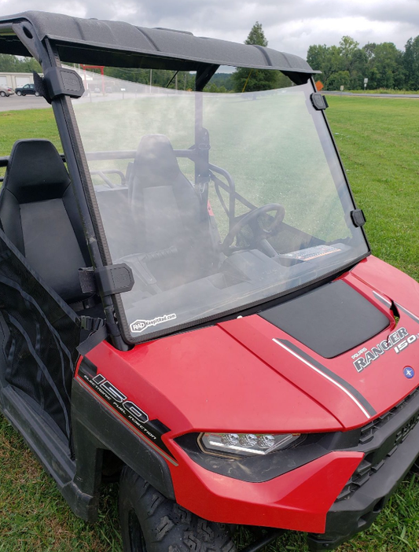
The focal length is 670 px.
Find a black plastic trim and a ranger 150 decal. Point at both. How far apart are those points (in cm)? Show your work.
Black plastic trim: at (271, 459), depth ≈ 167.5 cm
Ranger 150 decal: at (127, 409), depth ≈ 171.9 cm
Difference across the image ≈ 38.3 cm
Depth difference = 171.9 - 167.5 = 4.4 cm
Distance = sqrt(difference across the image^2 + depth difference^2) = sqrt(38.3^2 + 4.4^2) = 38.6 cm
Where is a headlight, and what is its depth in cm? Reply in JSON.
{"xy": [245, 443], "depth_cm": 167.5}
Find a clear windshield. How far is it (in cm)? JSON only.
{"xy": [215, 197], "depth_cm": 235.6}
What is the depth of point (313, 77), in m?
2.381
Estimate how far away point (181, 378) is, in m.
1.696
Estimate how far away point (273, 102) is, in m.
2.349
